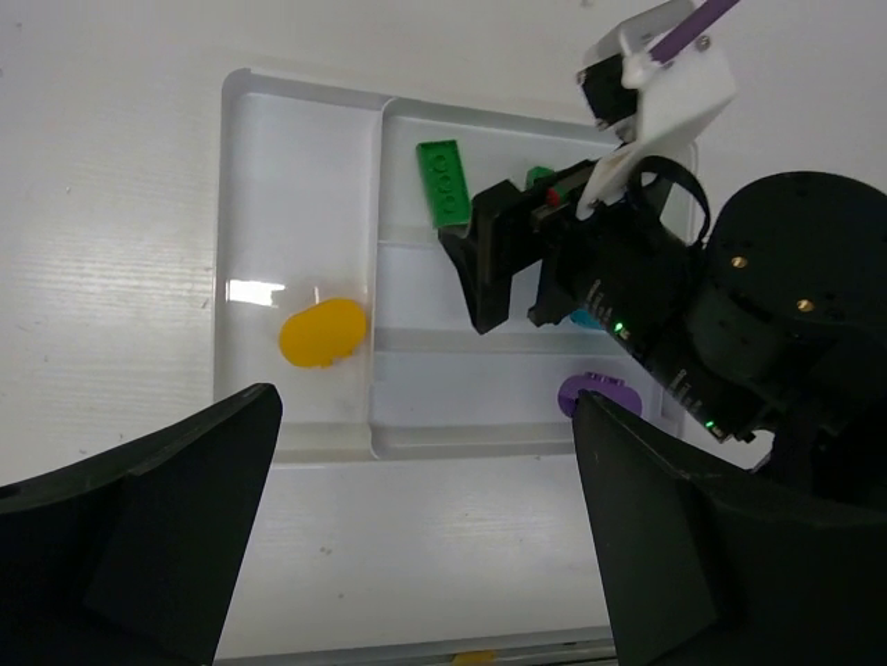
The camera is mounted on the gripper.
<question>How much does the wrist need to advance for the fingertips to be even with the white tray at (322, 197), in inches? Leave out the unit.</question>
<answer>10.2</answer>
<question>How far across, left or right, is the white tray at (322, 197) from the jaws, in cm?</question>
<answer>left: 8.8</answer>
